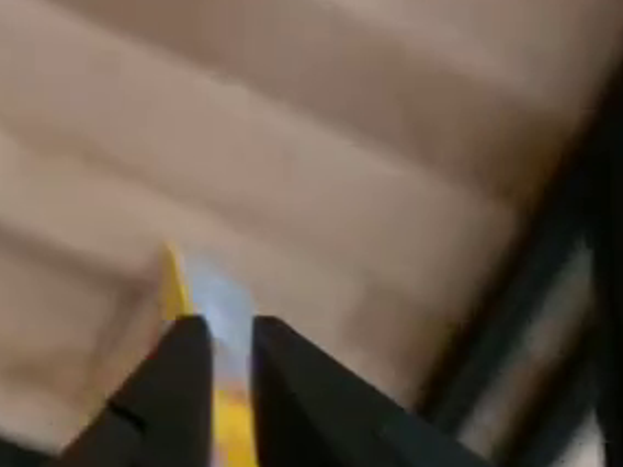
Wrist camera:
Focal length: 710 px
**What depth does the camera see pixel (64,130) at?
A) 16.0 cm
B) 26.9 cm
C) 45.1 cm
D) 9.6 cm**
B) 26.9 cm

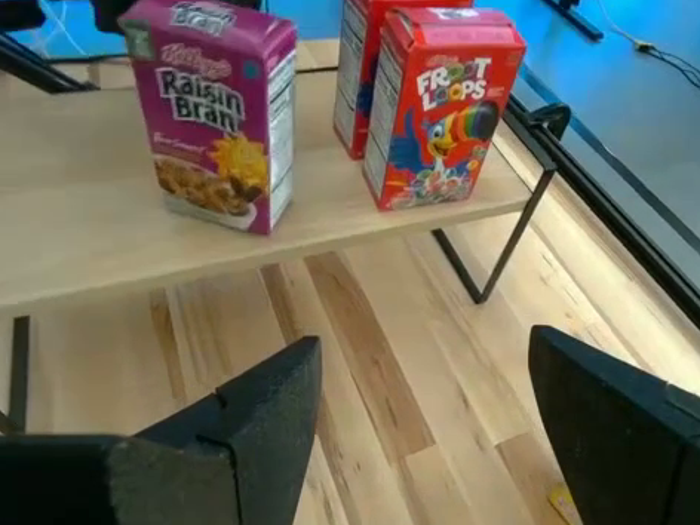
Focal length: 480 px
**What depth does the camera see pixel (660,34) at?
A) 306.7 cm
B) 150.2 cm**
A) 306.7 cm

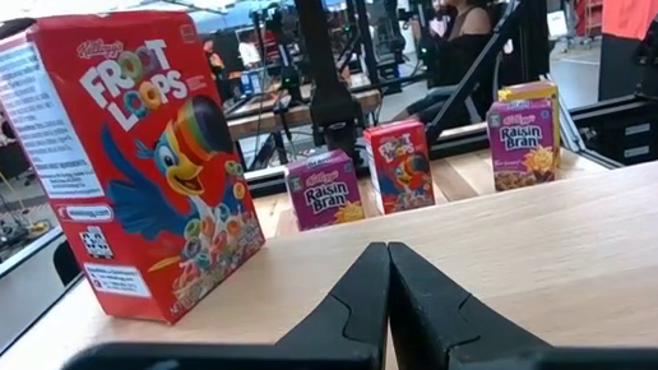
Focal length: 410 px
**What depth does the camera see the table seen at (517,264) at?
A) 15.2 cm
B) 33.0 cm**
A) 15.2 cm

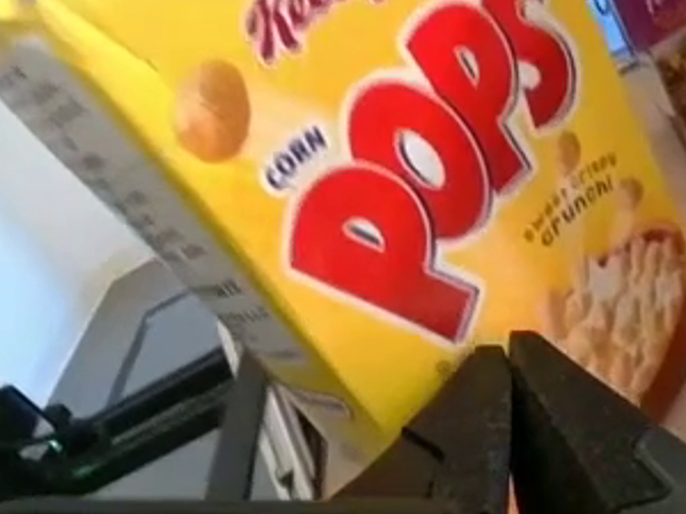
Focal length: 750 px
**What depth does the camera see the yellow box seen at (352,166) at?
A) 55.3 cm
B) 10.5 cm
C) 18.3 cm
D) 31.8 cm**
B) 10.5 cm

